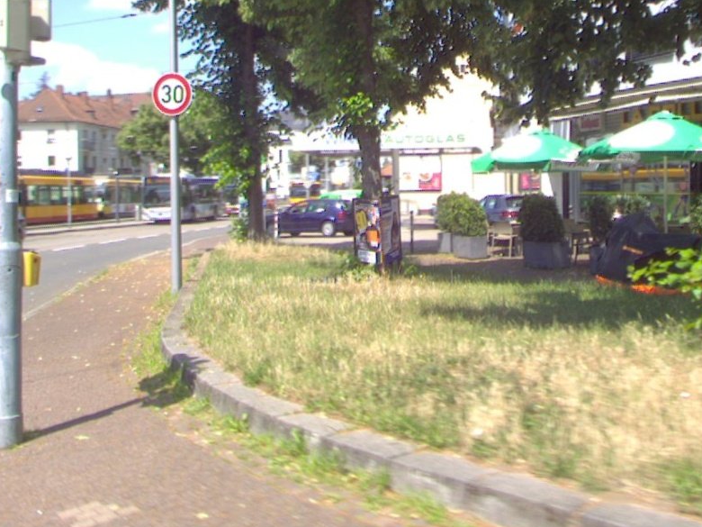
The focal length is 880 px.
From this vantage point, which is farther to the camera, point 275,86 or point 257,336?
point 275,86

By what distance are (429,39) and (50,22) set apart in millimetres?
9192

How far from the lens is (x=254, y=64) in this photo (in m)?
21.0

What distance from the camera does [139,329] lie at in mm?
9623

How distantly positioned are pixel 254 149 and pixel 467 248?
5.59 metres

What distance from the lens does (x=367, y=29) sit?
12.1 m

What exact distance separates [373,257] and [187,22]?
455 inches

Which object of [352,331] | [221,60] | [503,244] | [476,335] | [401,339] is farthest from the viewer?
[503,244]

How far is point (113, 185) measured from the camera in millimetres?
66749

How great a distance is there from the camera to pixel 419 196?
6872 cm

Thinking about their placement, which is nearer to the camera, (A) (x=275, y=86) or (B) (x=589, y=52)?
(B) (x=589, y=52)

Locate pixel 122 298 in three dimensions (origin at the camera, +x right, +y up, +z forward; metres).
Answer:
(-3.30, -0.47, 12.92)

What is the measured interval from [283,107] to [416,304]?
1367cm

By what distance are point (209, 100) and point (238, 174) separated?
179 centimetres

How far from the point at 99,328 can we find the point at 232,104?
39.7 ft

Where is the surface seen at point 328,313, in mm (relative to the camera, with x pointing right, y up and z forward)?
(-230, -471, 9004)

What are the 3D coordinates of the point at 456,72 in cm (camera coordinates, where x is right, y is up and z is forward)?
(165, 286, 1356)

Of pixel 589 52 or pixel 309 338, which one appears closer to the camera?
pixel 309 338

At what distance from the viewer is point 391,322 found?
8.30 metres

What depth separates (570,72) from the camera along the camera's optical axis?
315 inches

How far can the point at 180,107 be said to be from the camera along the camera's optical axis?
41.8 feet

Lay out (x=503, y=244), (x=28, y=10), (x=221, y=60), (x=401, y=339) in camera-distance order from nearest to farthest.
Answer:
(x=28, y=10)
(x=401, y=339)
(x=221, y=60)
(x=503, y=244)

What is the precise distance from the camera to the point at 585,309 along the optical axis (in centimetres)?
915
